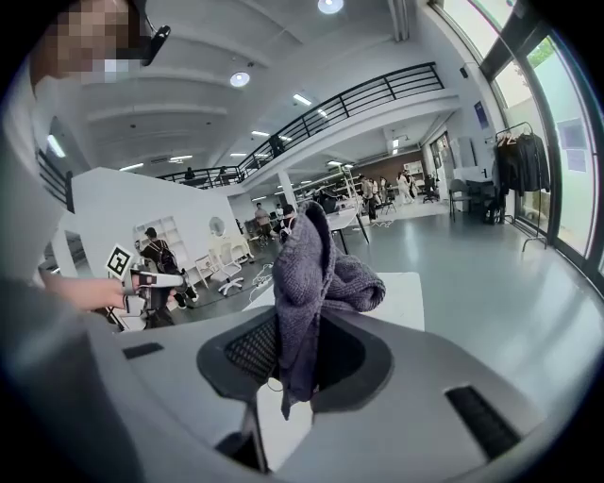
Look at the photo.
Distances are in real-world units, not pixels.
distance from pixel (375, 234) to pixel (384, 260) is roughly 1.20m
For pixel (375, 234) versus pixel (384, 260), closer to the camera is pixel (384, 260).
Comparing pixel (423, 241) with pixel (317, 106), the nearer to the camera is pixel (423, 241).
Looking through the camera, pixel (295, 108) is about 5.18m away.
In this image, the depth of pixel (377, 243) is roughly 2.46m.
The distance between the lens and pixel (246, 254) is 4.56m.
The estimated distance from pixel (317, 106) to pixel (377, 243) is 3.97m.
